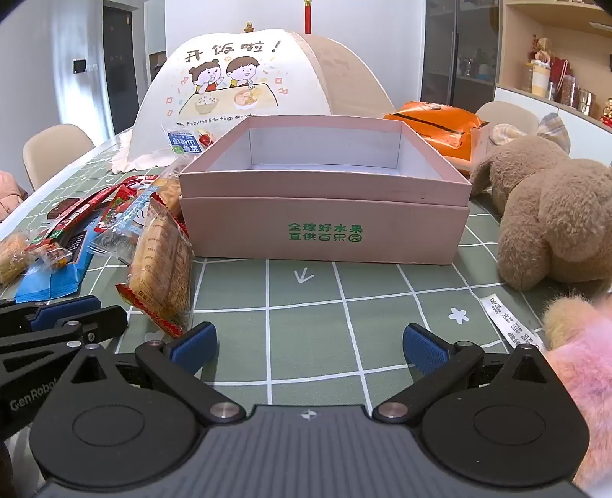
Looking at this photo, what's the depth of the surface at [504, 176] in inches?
8.7 inches
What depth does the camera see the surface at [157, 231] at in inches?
6.3 inches
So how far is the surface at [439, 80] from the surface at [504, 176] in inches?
69.5 inches
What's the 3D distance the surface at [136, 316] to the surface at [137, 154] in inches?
14.8 inches
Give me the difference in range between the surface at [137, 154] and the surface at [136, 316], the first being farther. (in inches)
9.7 inches
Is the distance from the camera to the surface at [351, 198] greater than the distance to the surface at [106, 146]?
no
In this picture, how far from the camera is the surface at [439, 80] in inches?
57.1 inches
